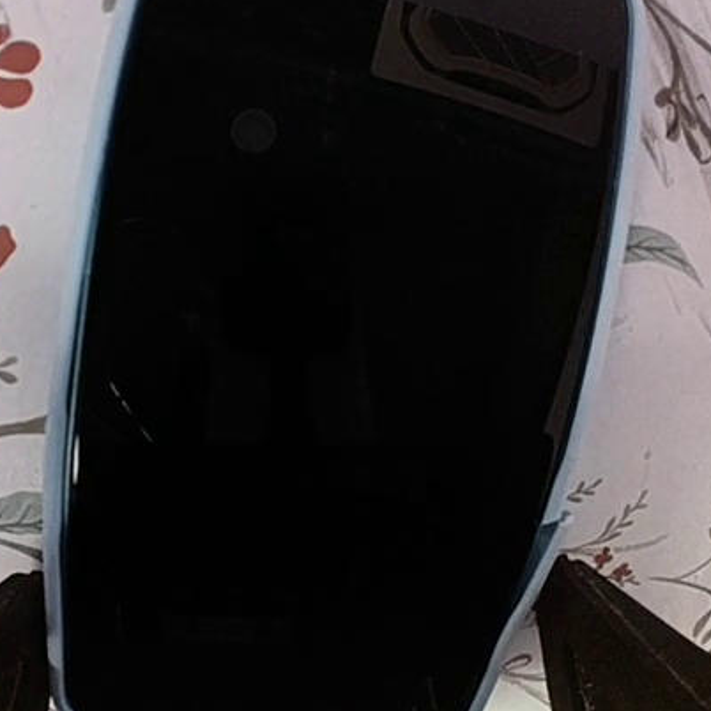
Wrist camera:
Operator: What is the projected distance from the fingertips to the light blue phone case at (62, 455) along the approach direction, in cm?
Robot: 0.8
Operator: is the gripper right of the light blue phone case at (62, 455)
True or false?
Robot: true
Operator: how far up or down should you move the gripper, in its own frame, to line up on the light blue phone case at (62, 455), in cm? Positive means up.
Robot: 2.7
